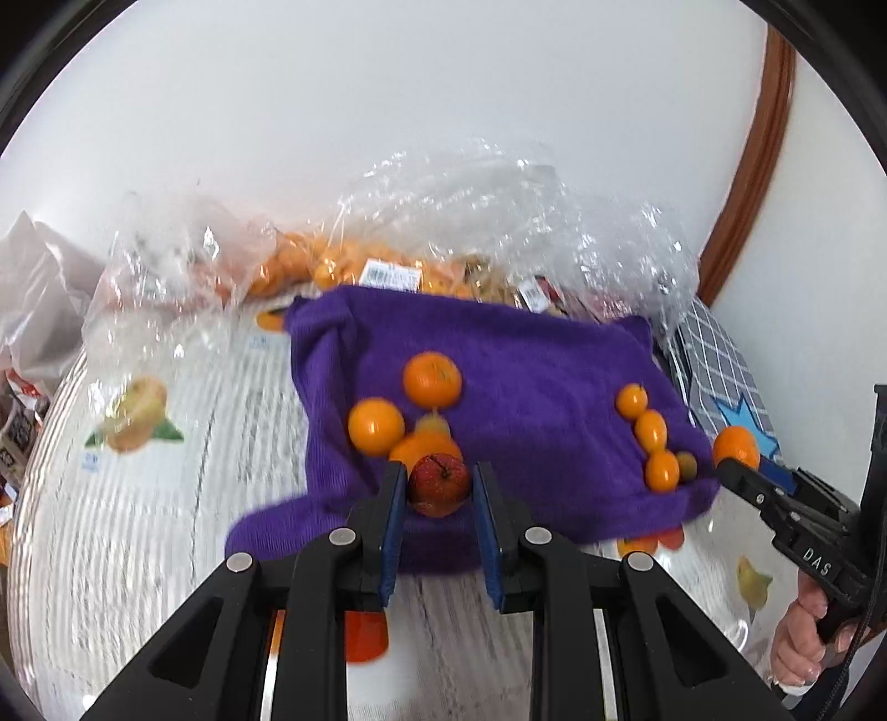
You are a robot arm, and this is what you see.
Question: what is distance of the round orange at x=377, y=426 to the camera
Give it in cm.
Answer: 19.2

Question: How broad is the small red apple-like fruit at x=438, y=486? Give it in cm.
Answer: 2.1

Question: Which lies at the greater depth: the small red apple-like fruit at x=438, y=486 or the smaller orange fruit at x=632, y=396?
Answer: smaller orange fruit

